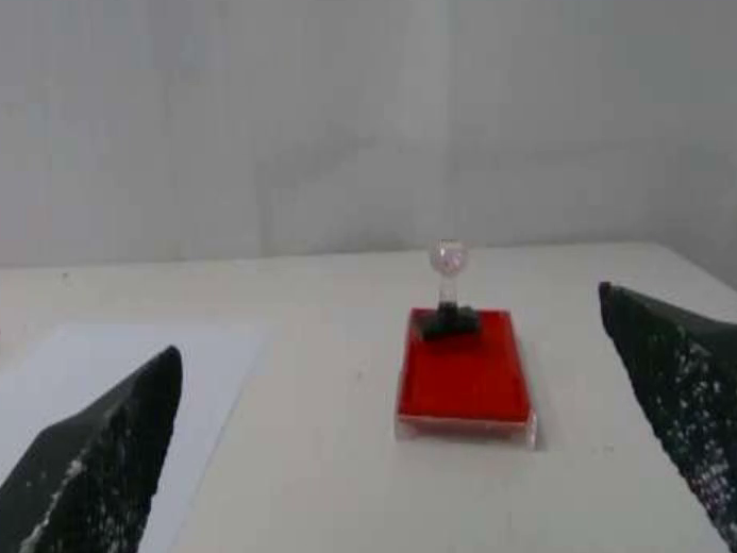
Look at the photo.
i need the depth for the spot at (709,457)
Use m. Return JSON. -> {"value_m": 0.091}
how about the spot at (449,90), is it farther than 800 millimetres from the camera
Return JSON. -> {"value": false}
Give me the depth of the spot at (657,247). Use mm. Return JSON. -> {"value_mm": 615}
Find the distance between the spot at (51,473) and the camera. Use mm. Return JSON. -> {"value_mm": 79}
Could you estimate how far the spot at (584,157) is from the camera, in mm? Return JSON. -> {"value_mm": 609}
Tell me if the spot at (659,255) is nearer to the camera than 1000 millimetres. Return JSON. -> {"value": true}
